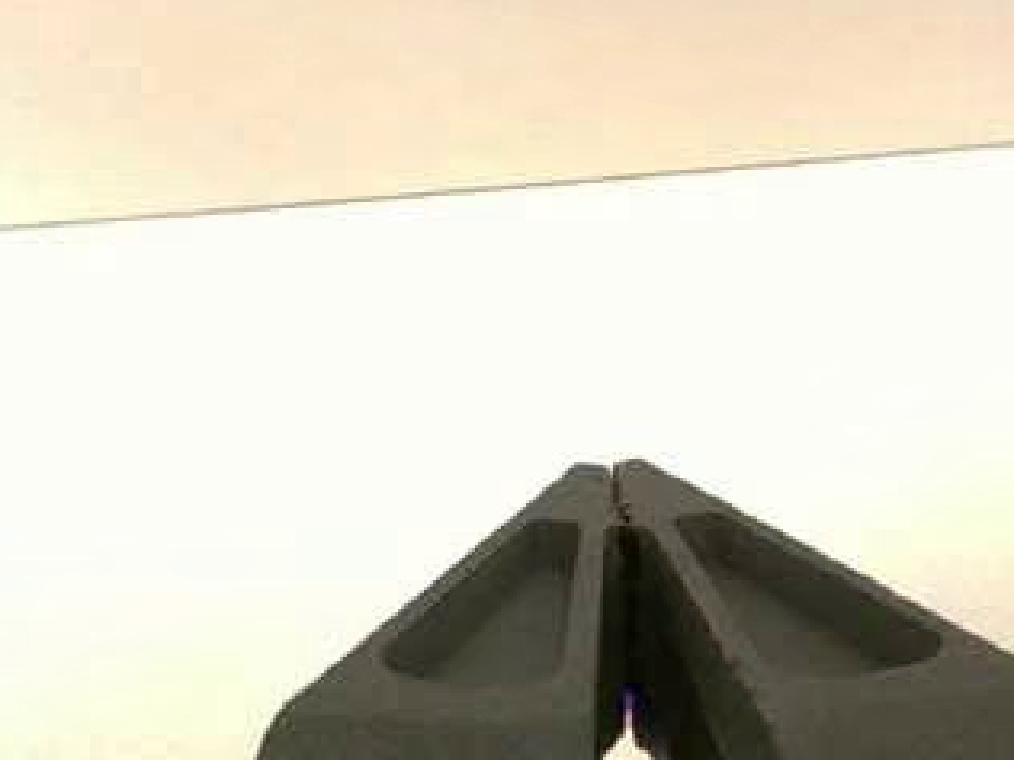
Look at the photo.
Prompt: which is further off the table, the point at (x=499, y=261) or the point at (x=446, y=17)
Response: point at (x=446, y=17)

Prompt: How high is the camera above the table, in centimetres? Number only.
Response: 46.3

